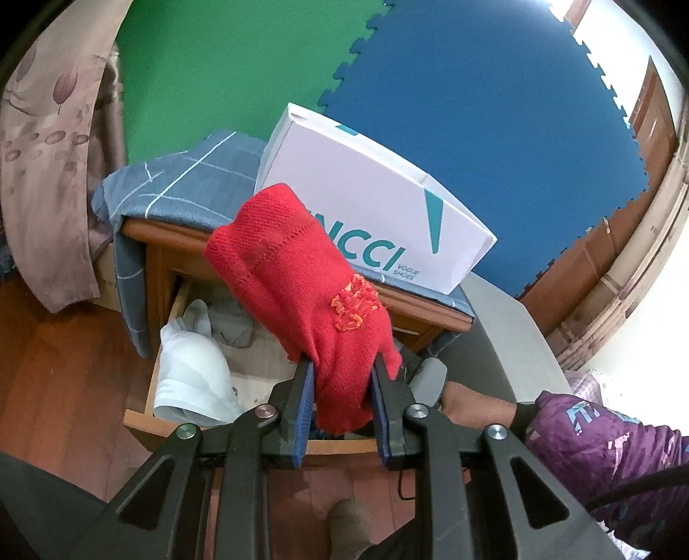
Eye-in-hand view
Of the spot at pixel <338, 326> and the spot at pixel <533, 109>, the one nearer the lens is the spot at pixel <338, 326>.
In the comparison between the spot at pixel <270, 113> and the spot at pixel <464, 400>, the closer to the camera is the spot at pixel <464, 400>.
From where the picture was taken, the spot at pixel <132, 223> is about 0.18m away.
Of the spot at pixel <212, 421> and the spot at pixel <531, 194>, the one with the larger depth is the spot at pixel <531, 194>.
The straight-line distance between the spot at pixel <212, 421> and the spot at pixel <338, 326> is 0.20m.
